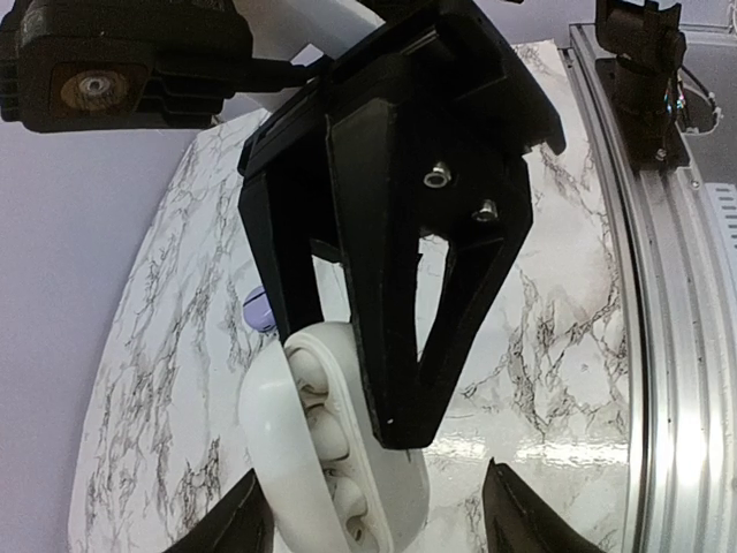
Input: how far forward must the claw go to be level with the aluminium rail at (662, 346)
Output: Roughly 14.3 cm ahead of the tips.
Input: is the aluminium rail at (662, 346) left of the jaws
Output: No.
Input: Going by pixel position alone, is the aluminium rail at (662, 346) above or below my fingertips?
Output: In the camera image, the aluminium rail at (662, 346) is above the fingertips.
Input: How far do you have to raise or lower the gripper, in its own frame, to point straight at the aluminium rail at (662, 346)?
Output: Move 6.0 cm down.
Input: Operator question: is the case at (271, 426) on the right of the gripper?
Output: No.
